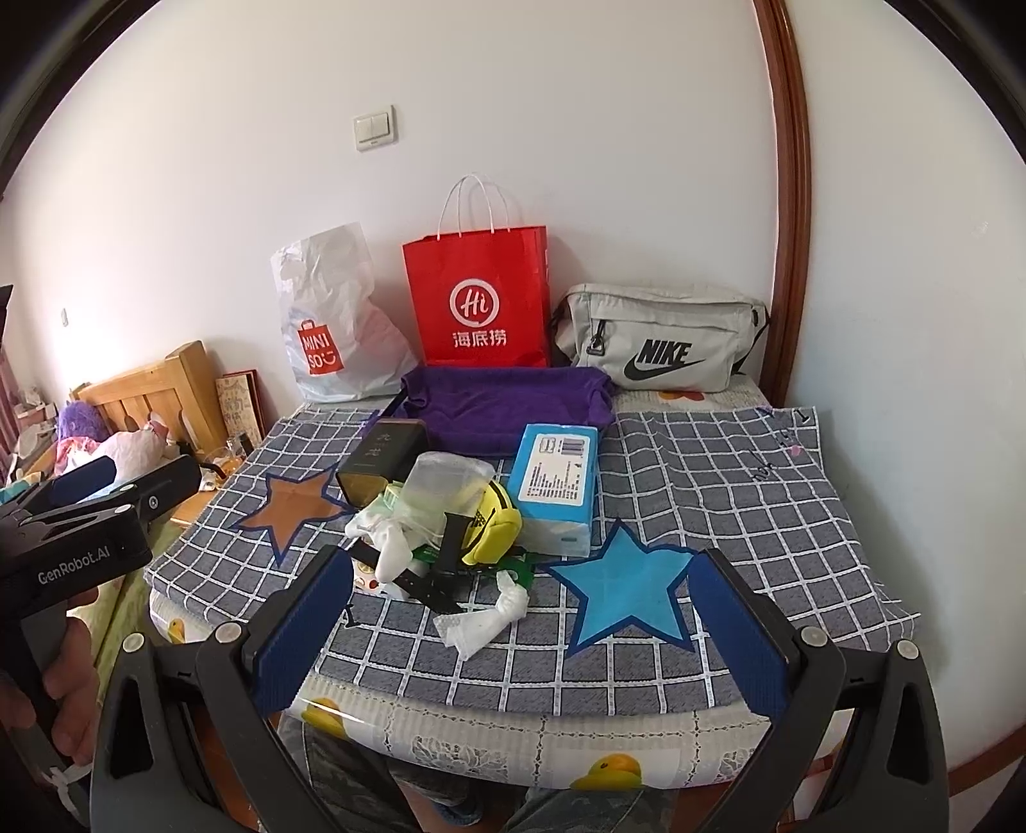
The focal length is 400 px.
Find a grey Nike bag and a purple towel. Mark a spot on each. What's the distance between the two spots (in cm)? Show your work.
Grey Nike bag: pixel (689, 336), depth: about 60.5 cm
Purple towel: pixel (475, 412), depth: about 63.3 cm
Offset across the image: about 37.8 cm
Depth offset = 63.3 - 60.5 = 2.8 cm
Straight-line distance = sqrt(offset across the image^2 + depth offset^2) = sqrt(37.8^2 + 2.8^2) = 37.9 cm
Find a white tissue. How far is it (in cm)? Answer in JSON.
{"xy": [475, 628], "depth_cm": 30.9}
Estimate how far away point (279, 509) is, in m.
0.465
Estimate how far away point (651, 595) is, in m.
0.333
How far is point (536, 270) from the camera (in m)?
0.598
